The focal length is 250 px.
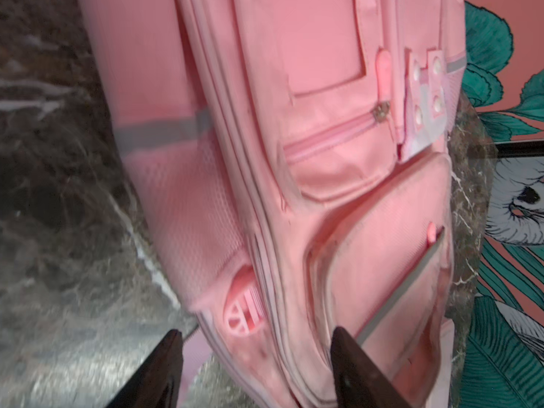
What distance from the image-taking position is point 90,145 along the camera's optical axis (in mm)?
128

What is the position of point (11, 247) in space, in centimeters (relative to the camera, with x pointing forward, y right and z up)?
(11.2, -12.6, -2.0)

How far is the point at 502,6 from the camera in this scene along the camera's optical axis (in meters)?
0.37

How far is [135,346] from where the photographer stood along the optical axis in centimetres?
15.2

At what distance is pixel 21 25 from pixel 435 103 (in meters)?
0.28

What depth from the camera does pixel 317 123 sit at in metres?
0.13

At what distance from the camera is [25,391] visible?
4.72 inches

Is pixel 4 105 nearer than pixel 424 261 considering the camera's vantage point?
Yes

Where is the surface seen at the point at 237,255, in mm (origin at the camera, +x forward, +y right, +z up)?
(120, -18, -23)

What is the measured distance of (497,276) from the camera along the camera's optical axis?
0.68m

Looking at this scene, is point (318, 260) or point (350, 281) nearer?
point (318, 260)

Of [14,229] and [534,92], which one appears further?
[534,92]

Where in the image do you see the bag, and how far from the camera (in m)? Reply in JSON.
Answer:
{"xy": [290, 254], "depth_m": 0.127}

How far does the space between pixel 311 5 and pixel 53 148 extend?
14.7 centimetres

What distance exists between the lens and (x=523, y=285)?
2.122 ft

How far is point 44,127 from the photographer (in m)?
0.12

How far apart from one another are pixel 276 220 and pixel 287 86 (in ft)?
0.19

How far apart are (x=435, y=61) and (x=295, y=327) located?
0.748ft
